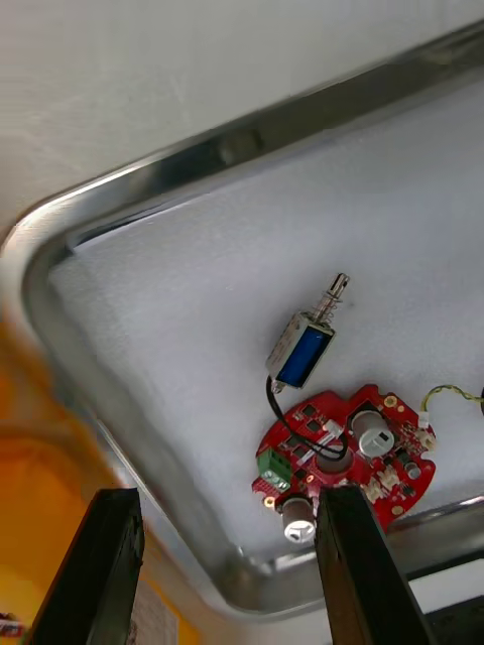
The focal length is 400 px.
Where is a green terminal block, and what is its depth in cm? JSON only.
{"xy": [277, 471], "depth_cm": 19.1}
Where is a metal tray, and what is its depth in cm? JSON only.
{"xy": [120, 399], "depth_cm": 17.7}
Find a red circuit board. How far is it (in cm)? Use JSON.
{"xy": [307, 476], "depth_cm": 20.6}
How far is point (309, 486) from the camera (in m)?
0.209
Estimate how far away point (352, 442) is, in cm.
19.9
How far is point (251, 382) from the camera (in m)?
0.186
